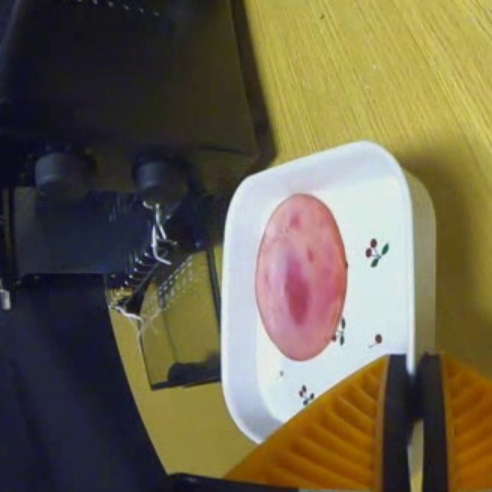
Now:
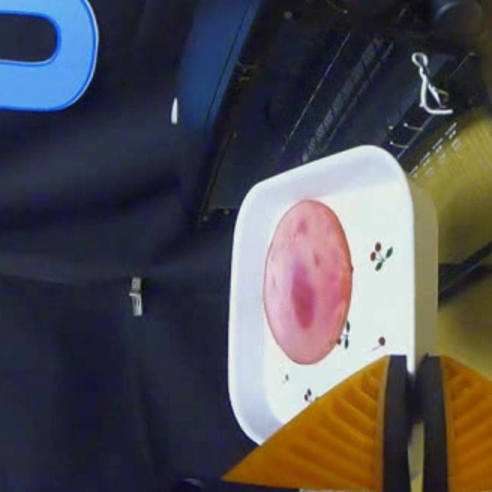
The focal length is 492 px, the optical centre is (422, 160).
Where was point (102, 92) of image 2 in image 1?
out of view
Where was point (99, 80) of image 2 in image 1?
out of view
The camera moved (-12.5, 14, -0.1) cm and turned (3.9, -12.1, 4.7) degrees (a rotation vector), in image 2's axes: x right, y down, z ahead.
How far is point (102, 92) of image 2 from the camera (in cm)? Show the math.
Same point in image 1: out of view, so can't triangulate
Depth by eye ≈ 74.1 cm
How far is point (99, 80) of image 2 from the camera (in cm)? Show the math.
Same point in image 1: out of view, so can't triangulate
Depth by eye ≈ 72.1 cm
